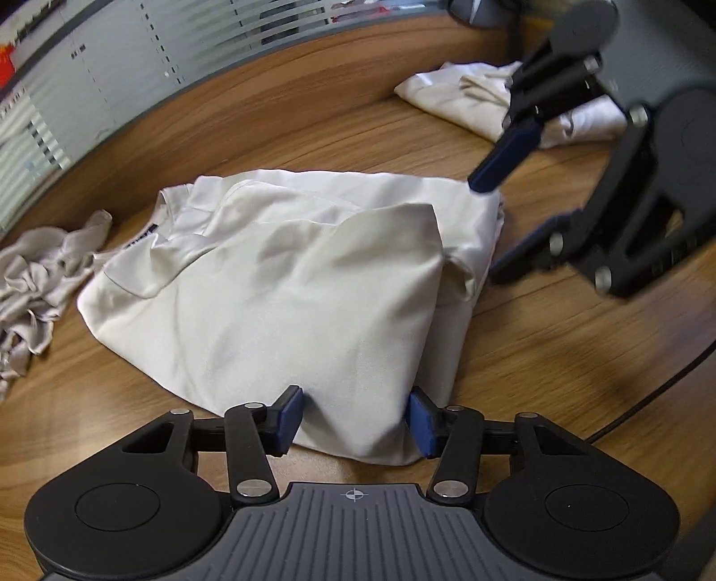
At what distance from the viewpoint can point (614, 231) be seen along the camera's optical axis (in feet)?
0.322

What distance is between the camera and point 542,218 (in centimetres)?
22.9

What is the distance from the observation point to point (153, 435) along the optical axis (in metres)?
0.076

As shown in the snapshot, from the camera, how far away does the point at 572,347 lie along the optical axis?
0.550 ft

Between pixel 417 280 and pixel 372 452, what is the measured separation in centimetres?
7.8

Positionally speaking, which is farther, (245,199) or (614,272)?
(245,199)

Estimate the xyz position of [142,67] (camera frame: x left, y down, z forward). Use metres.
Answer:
(0.299, -0.340, 0.303)

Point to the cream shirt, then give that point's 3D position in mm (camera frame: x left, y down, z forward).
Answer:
[286, 286], at (39, -13, 186)

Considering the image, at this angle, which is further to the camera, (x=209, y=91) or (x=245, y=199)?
(x=209, y=91)

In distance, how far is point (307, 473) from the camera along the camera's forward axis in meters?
0.156

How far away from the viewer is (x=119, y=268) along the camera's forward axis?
0.961 feet

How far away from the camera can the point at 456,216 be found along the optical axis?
0.208m

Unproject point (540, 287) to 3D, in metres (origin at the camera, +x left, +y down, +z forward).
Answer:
(-0.121, -0.014, 0.196)

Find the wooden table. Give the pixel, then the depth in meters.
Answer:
(559, 357), 0.167 meters

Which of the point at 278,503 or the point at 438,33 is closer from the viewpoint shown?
the point at 278,503

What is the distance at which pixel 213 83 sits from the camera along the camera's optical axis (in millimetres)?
360

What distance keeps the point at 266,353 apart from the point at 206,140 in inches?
16.15

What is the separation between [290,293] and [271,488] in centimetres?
13.1

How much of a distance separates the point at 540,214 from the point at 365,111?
0.314 metres
